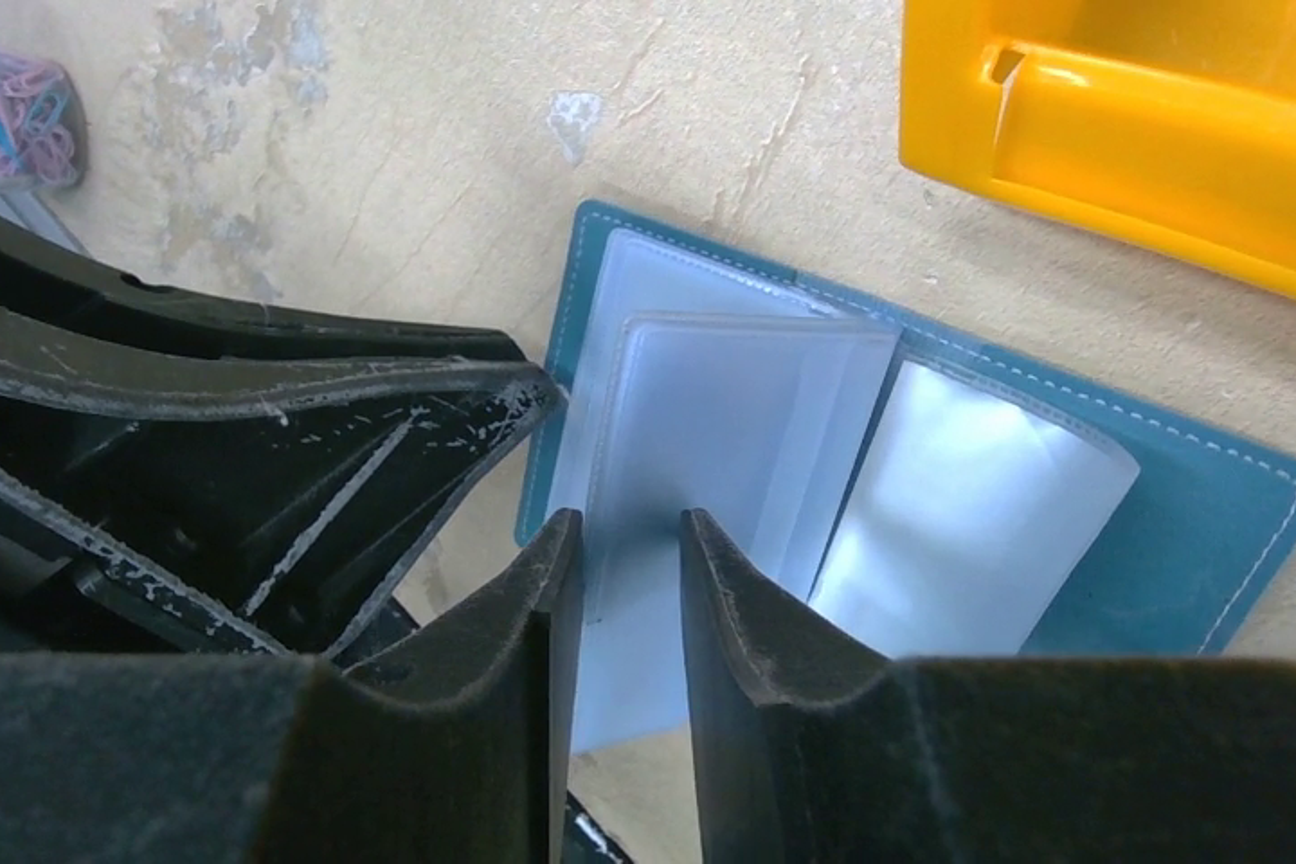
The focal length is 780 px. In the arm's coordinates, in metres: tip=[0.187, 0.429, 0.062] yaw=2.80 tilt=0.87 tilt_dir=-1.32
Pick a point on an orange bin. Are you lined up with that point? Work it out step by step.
Orange bin: pixel (1167, 121)
Going straight down, the gripper lands at: (630, 524)
Error right in the picture ≈ 0.079 m
Error up in the picture ≈ 0.065 m
Picture right, in the arm's axes = (cos(yaw), sin(yaw)) = (cos(2.80), sin(2.80)) = (-0.942, 0.335)
Picture up, in the arm's axes = (-sin(yaw), cos(yaw)) = (-0.335, -0.942)
Move = error right * picture right + error up * picture up = 0.079 * (-0.942, 0.335) + 0.065 * (-0.335, -0.942) = (-0.096, -0.035) m
Goal = tip + move = (0.187, 0.429) + (-0.096, -0.035) = (0.091, 0.394) m
Distance to move = sqrt((-0.096)^2 + (-0.035)^2) = 0.102 m
Lined up (within 0.02 m)? 0.102 >= 0.02, so no
